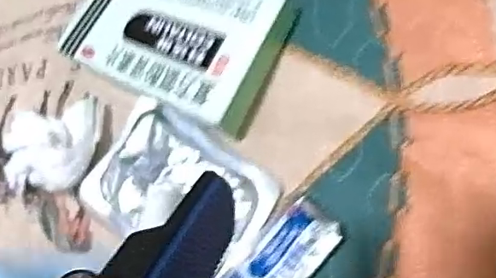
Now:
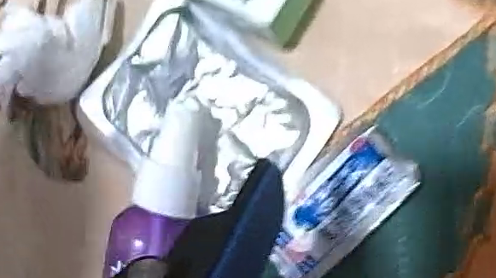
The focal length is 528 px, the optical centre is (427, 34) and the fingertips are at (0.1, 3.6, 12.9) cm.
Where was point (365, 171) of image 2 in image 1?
[300, 230]
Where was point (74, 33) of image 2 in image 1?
[72, 132]
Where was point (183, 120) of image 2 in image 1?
[161, 199]
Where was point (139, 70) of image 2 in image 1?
[126, 161]
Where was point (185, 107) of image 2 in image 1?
[162, 189]
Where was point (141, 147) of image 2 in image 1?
[131, 222]
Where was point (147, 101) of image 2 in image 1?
[134, 185]
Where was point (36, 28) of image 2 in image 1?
[40, 128]
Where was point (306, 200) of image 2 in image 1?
[257, 256]
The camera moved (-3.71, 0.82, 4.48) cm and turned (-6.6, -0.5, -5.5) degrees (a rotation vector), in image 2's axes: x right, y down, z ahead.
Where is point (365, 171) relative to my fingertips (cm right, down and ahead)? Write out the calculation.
Match in image 1: (300, 230)
Lens distortion: too large to triangulate
Depth ≈ 16.3 cm
Right of the camera ≈ -2.0 cm
Down from the camera ≈ 4.4 cm
Offset = (right, down, depth) - fingertips = (-2.0, 4.4, 16.3) - (0.1, 3.6, 12.9) = (-2.1, 0.8, 3.4) cm
Would the fingertips close on that exact spot? no
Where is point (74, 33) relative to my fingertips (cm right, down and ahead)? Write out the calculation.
Match in image 1: (72, 132)
Lens distortion: too large to triangulate
Depth ≈ 19.4 cm
Right of the camera ≈ -15.5 cm
Down from the camera ≈ 0.0 cm
Offset = (right, down, depth) - fingertips = (-15.5, 0.0, 19.4) - (0.1, 3.6, 12.9) = (-15.6, -3.6, 6.5) cm
Would the fingertips close on that exact spot? no
